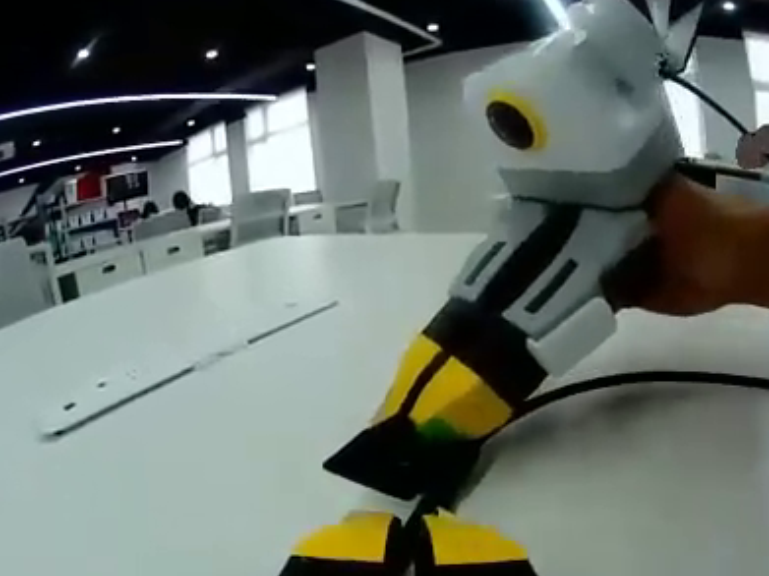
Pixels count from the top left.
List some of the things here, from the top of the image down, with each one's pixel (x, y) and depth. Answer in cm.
- gray office chair: [258, 215]; 248.3 cm
- gray office chair: [382, 217]; 356.7 cm
- gray office chair: [170, 221]; 358.5 cm
- white desk: [211, 234]; 241.2 cm

